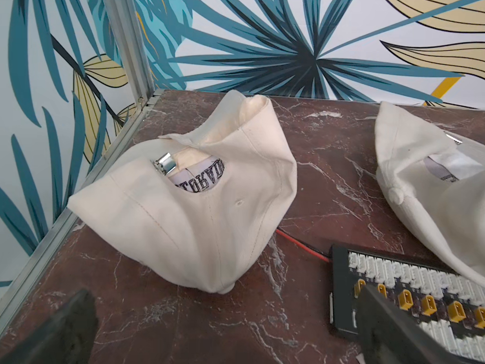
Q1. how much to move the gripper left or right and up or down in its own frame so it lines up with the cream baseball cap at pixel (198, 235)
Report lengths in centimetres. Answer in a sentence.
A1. It's 2.4cm to the left and 8.2cm down in the gripper's frame.

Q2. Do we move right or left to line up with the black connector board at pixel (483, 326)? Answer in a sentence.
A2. In this image, the black connector board at pixel (483, 326) sits on the gripper's right.

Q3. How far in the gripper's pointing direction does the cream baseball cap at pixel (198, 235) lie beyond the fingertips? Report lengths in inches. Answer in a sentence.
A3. In the pointing direction, the distance still to close between the jaws and the cream baseball cap at pixel (198, 235) is 4.4in.

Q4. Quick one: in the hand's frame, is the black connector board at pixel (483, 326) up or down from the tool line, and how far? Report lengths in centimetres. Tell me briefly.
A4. You'd move 11.1cm down.

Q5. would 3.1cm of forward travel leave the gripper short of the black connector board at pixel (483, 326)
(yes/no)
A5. yes

